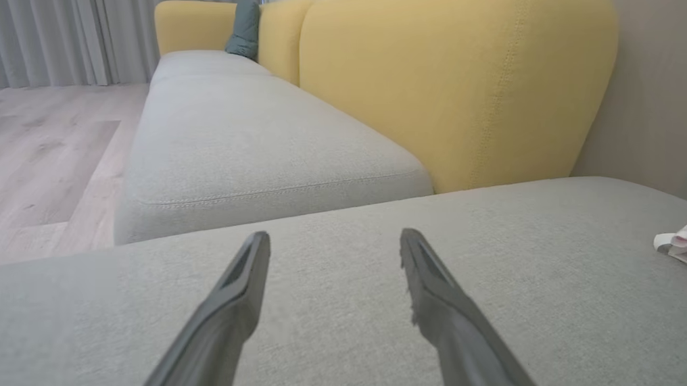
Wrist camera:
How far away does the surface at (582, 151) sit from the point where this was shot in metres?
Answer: It's roughly 0.741 m from the lens.
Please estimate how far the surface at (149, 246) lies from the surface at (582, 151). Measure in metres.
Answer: Estimated: 0.849 m.
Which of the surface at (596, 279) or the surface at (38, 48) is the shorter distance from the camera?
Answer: Pretty sure it's the surface at (596, 279).
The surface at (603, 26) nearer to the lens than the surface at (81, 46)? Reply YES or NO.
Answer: YES
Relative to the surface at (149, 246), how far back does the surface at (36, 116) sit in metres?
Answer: I'd say 1.642 m.
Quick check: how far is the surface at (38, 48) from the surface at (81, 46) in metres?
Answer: That's roughly 0.341 m.
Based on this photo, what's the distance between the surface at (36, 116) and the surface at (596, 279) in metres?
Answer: About 2.772 m.
